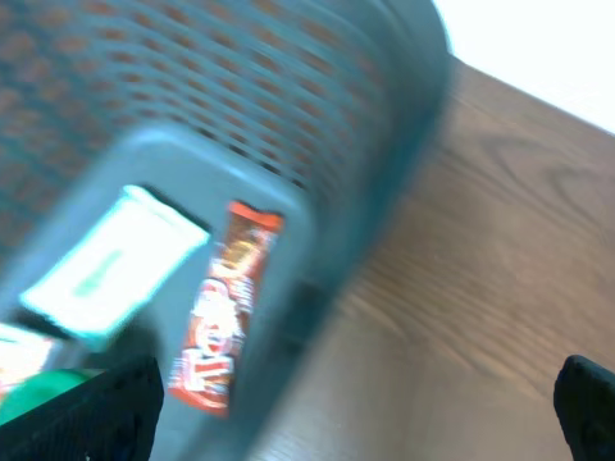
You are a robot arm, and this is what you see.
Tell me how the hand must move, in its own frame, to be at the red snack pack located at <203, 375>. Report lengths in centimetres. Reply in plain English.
The gripper should go 12.4 cm to the left, 18.3 cm down and 18.0 cm forward.
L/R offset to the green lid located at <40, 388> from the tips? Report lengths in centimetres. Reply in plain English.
Close to 20.5 cm to the left.
